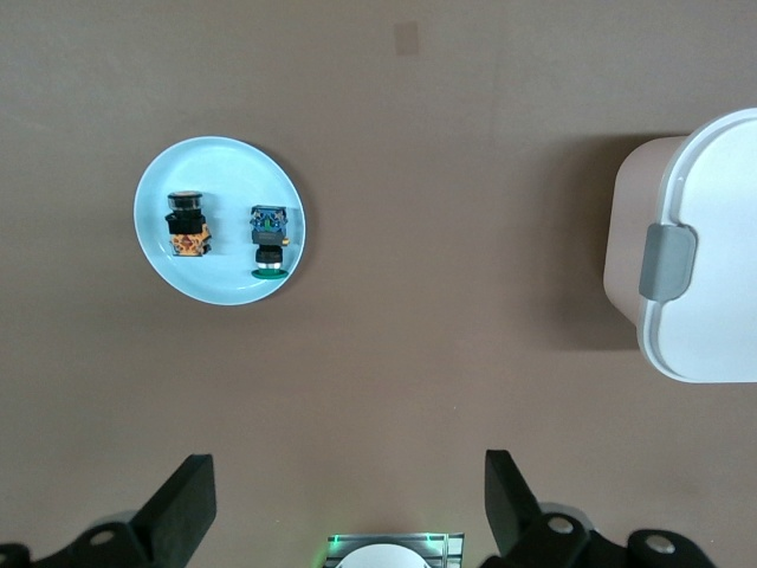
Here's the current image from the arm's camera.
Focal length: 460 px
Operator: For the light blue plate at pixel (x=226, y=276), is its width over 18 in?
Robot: no
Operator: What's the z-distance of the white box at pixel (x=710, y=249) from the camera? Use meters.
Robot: 0.365 m
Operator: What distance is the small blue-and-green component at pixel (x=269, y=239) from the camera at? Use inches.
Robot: 19.4 in
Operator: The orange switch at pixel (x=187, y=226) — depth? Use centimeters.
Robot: 48.6 cm
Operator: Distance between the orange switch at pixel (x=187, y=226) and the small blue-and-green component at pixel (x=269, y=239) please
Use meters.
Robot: 0.087 m
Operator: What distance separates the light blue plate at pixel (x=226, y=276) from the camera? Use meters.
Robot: 0.532 m
